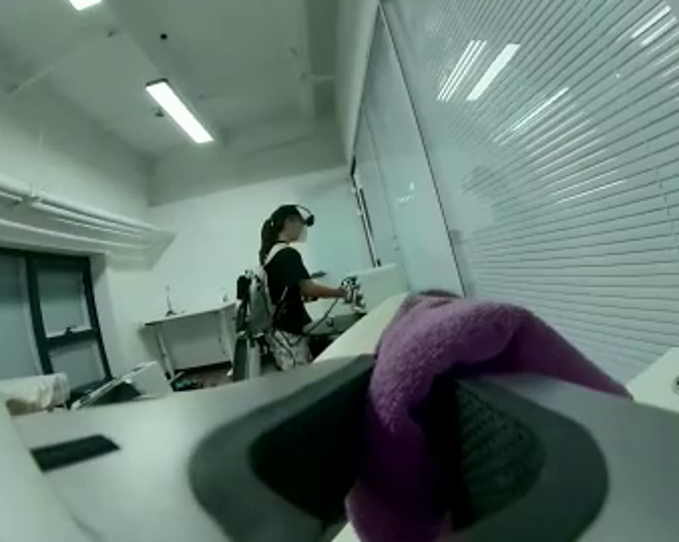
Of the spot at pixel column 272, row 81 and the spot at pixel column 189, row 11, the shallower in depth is the spot at pixel column 189, row 11.
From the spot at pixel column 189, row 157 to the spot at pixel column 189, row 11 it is 2.57 m.
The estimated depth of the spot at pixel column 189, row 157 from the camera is 4.37 m.
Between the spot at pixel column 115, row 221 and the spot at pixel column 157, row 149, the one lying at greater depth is the spot at pixel column 157, row 149.
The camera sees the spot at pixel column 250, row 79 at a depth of 3.25 m.
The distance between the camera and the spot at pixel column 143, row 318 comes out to 3.99 m.
